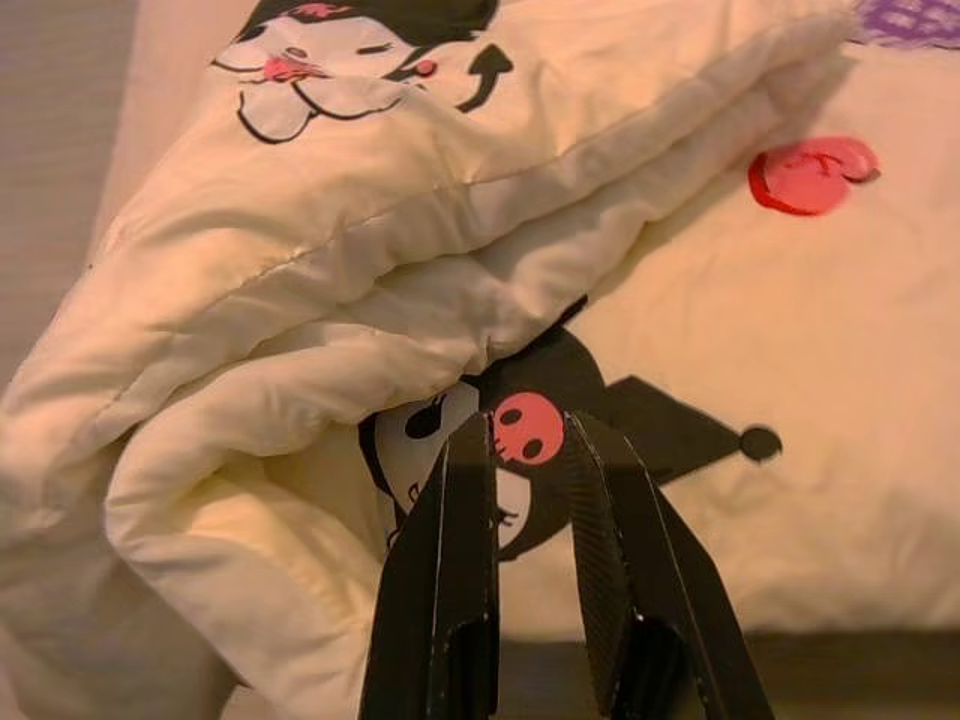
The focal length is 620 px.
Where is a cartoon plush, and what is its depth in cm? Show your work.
Position in the image: (335, 60)
Endpoints: (238, 78), (475, 39)
Span in the image = √((475 - 238)² + (78 - 39)²) = 240 px
True span ≈ 13.3 cm
Depth = focal length × true span / span in the image = 620 × 13.3 / 240 = 34.4 cm
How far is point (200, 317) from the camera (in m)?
0.230
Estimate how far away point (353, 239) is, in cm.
27.0
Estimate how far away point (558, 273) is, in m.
0.353
